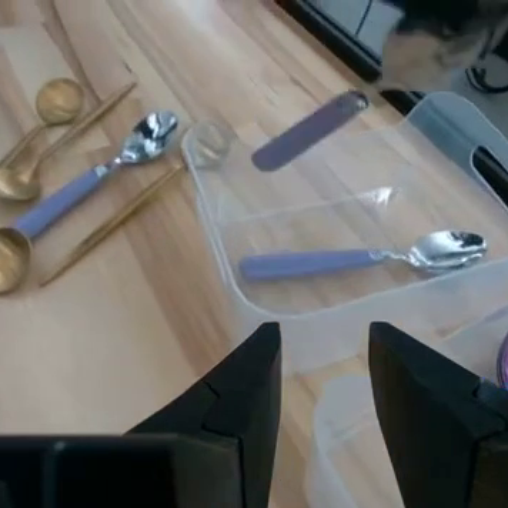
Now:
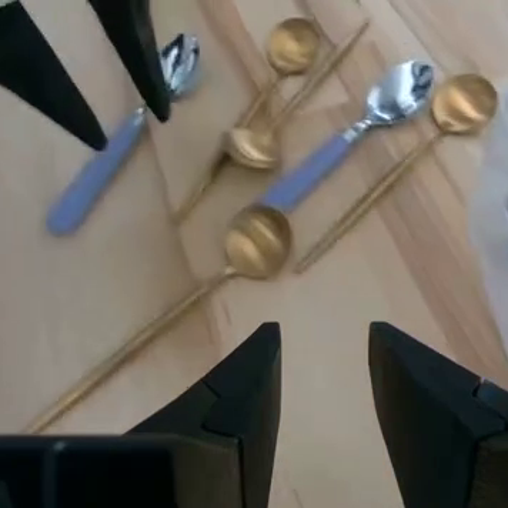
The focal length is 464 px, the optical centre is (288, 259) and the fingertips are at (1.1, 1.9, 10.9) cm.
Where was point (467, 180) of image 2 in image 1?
[205, 203]
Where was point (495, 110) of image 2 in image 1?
[229, 148]
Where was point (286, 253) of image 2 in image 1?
[25, 269]
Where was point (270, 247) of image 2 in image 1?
[9, 265]
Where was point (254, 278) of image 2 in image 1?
out of view
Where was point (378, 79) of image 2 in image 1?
[137, 127]
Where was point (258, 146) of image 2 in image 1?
[15, 182]
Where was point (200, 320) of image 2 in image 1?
out of view
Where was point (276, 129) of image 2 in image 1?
[36, 168]
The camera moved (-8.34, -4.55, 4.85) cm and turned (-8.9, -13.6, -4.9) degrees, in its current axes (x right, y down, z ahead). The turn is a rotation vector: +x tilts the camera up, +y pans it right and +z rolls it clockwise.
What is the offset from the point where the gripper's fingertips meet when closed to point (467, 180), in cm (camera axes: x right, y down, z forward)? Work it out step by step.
In image 1: (205, 203)
Lens distortion: small
Corrected for the turn = (205, 203) rotated by (8.9, 13.6, 4.9) degrees = (324, 126)
Disparity in x = 324 − 467 = -143 px
Pixels from centre = 324 − 288 = 36 px
Depth = (focal length × move right − pixels from centre × move ahead) ÷ disparity = (464 × (-8.34) − 36 × 4.85) ÷ (-143) = (-3869.76 − 174.6) ÷ (-143) = -4044.36 ÷ (-143) = 28.3 cm
Right of the camera = (x − centre x) × depth ÷ focal length = (467 − 288) × 28.3 ÷ 464 = 10.9 cm
Down from the camera = (y − centre y) × depth ÷ focal length = (180 − 259) × 28.3 ÷ 464 = -4.8 cm
Offset = (right, down, depth) − fingertips = (10.9, -4.8, 28.3) − (1.1, 1.9, 10.9) = (9.8, -6.7, 17.4) cm
Between the fingers? no
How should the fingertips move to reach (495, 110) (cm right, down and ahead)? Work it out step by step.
In image 1: (229, 148)
Lens distortion: small
Corrected for the turn = (229, 148) rotated by (8.9, 13.6, 4.9) degrees = (353, 68)
Disparity in x = 353 − 495 = -142 px
Pixels from centre = 353 − 288 = 65 px
Depth = (focal length × move right − pixels from centre × move ahead) ÷ disparity = (464 × (-8.34) − 65 × 4.85) ÷ (-142) = (-3869.76 − 315.25) ÷ (-142) = -4185.01 ÷ (-142) = 29.5 cm
Right of the camera ≈ 13.3 cm
Down from the camera ≈ -9.5 cm
Offset = (right, down, depth) − fingertips = (13.3, -9.5, 29.5) − (1.1, 1.9, 10.9) = (12.2, -11.4, 18.6) cm
Between the fingers? no
